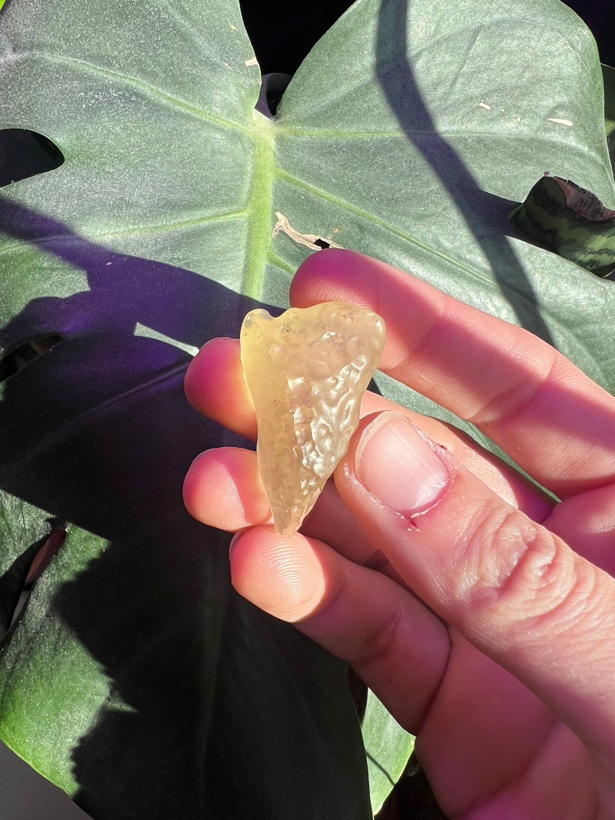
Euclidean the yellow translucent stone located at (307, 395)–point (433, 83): 0.087 meters
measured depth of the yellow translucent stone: 0.139 meters
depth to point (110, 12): 0.172 meters
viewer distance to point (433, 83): 0.189 meters
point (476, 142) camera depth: 0.189 meters
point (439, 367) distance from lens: 0.167 meters
